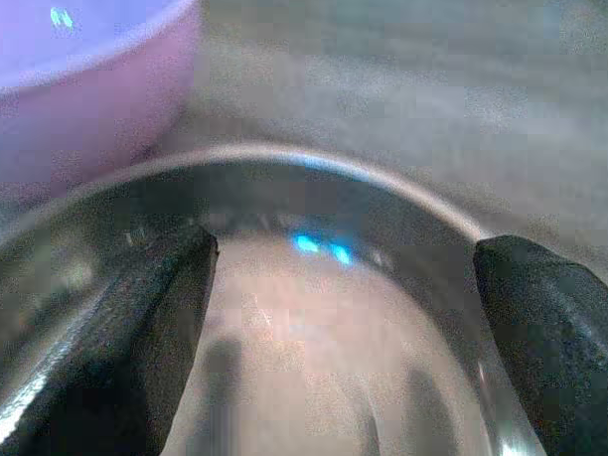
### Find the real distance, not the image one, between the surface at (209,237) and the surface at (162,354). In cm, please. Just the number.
3

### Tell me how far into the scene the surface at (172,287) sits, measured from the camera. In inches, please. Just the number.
3

